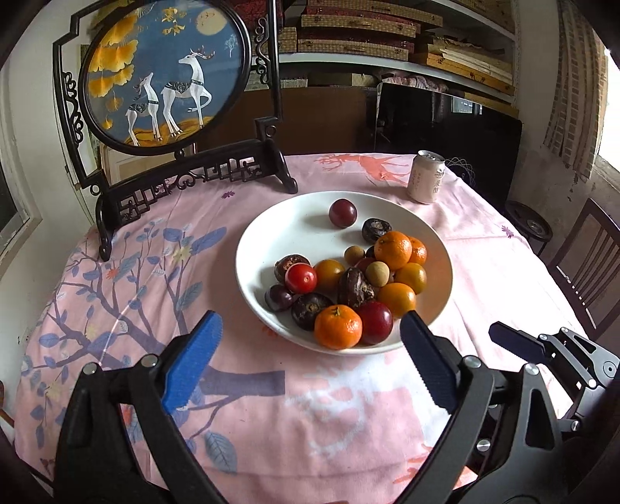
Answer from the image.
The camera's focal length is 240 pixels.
Tell me which of the worktop at <310, 407> and the round deer screen at <163, 74> is more distant from the lens.
1) the worktop 2) the round deer screen
Answer:
2)
Report the depth value at the mandarin at <338, 327>.
1) 33.5cm 2) 17.1cm
Answer:
2)
Tell me how wide the red cherry tomato at <301, 278> is.
Answer:
3.1cm
Depth reading at the dark red plum at <375, 323>?
1) 18.9cm 2) 37.4cm 3) 74.1cm
Answer:
1)
